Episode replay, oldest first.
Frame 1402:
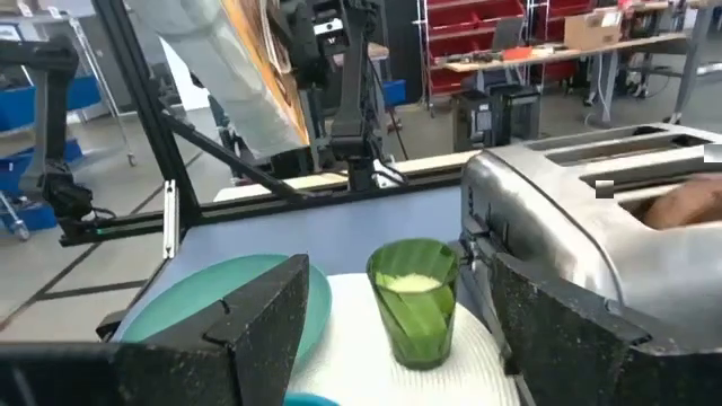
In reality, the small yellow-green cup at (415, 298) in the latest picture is 7 cm wide.
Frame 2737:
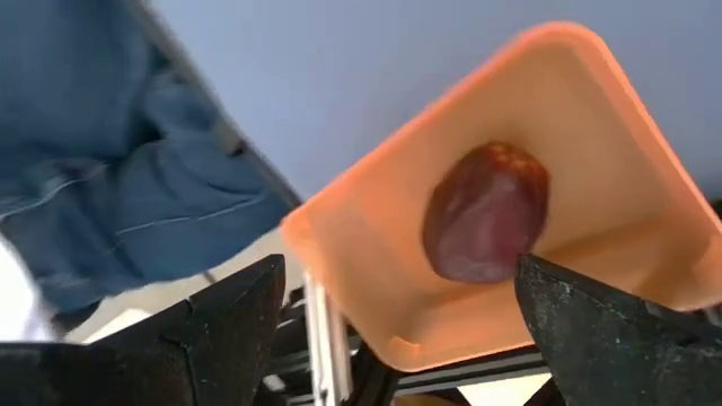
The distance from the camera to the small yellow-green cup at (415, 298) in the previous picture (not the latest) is 31 cm.
